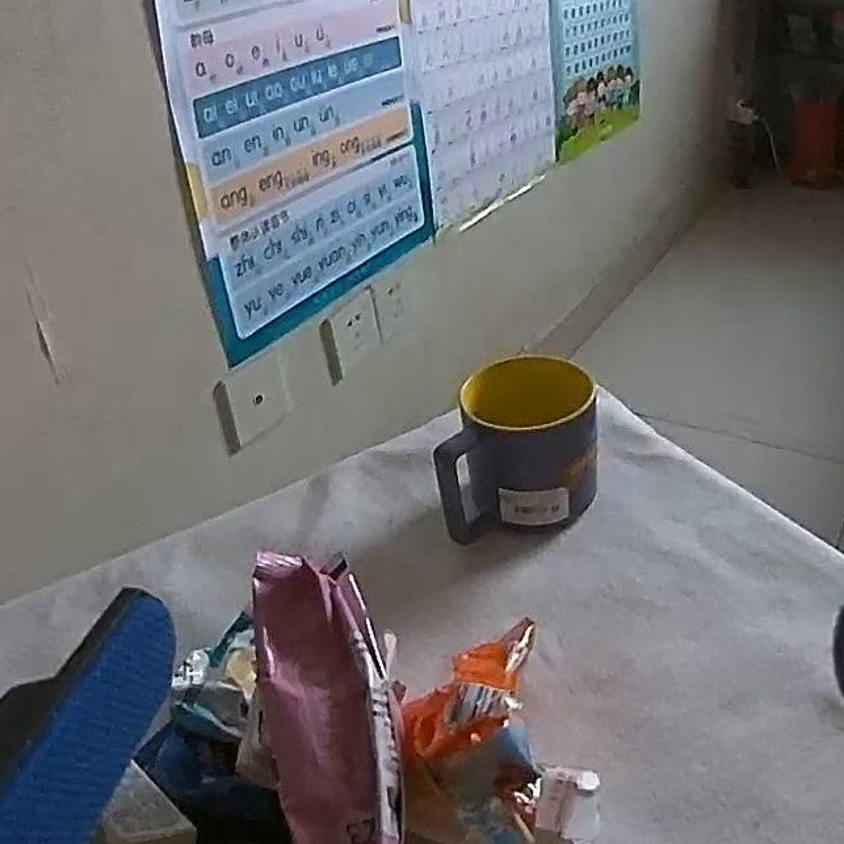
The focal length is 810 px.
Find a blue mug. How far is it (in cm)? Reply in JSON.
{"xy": [524, 449], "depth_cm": 46.8}
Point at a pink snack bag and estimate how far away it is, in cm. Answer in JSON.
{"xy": [327, 738], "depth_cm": 25.8}
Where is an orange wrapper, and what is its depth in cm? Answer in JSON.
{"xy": [467, 730], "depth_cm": 26.9}
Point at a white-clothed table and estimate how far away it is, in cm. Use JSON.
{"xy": [721, 593], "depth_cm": 44.3}
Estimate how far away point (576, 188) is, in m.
1.47
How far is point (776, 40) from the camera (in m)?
2.29
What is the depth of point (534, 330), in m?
1.43
